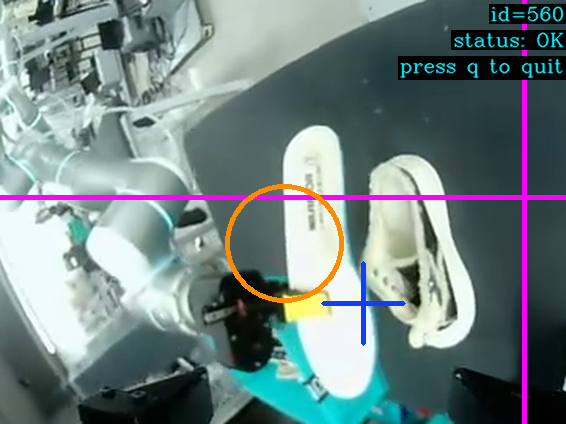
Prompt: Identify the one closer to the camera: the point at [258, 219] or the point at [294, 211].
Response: The point at [294, 211]

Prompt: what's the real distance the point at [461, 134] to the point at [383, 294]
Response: 0.209 meters

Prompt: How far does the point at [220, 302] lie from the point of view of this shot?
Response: 0.311 meters

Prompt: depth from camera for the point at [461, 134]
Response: 0.316 meters

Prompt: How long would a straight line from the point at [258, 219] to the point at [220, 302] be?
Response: 0.383 meters

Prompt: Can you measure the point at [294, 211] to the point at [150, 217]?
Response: 0.218 meters

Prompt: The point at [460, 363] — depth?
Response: 0.430 meters

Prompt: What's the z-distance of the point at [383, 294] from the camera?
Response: 0.376 meters

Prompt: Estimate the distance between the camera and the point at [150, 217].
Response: 0.417 meters

